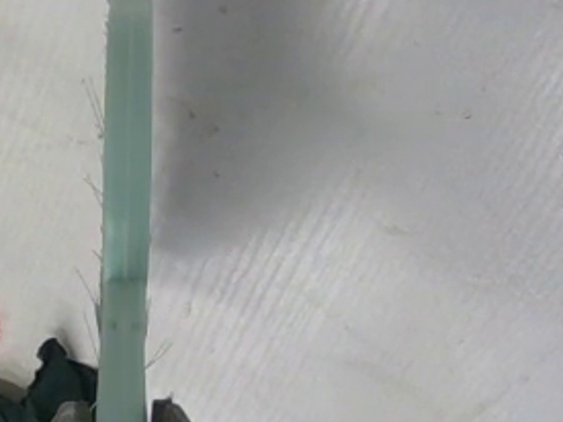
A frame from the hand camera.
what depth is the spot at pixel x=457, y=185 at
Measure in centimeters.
Roughly 29.9 cm from the viewpoint.
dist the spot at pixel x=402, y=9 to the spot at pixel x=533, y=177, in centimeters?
They're about 6.6 cm apart.
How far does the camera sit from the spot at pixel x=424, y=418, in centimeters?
The camera is 32.6 cm from the spot at pixel x=424, y=418.
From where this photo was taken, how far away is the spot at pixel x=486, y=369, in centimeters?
Depth: 31.6 cm.
